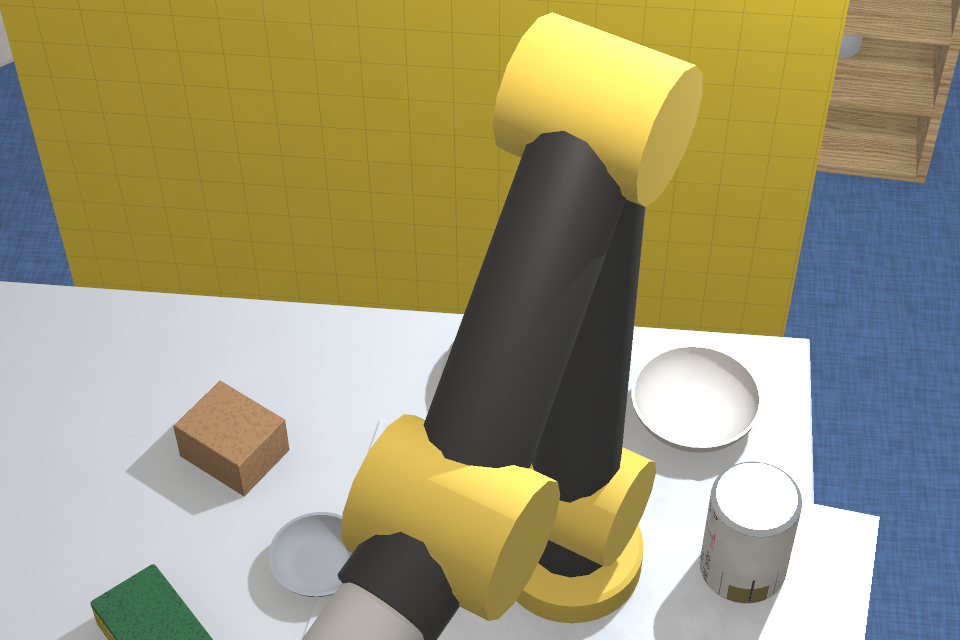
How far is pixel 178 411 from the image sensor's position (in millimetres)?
1654

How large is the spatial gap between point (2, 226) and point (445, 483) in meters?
2.02

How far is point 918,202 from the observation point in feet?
9.63

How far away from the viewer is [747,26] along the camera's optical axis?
5.598 feet

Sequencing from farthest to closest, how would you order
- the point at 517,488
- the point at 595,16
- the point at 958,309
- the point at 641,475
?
the point at 958,309, the point at 595,16, the point at 641,475, the point at 517,488

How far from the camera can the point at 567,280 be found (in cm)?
109.1

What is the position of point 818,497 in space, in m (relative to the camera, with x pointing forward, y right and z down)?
(2.562, 0.484, 0.254)

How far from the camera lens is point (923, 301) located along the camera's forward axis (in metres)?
2.80

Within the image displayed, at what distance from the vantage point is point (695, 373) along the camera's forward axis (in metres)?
1.67

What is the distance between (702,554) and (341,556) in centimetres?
30.9

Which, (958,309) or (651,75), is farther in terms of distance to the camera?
(958,309)

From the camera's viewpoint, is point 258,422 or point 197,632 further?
point 258,422

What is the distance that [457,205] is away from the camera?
1934 mm

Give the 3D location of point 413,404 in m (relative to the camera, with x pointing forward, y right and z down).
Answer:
(1.658, -0.062, 0.078)

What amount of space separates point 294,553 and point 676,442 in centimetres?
34.9

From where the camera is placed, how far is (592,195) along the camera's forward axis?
43.16 inches

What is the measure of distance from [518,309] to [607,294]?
153 mm
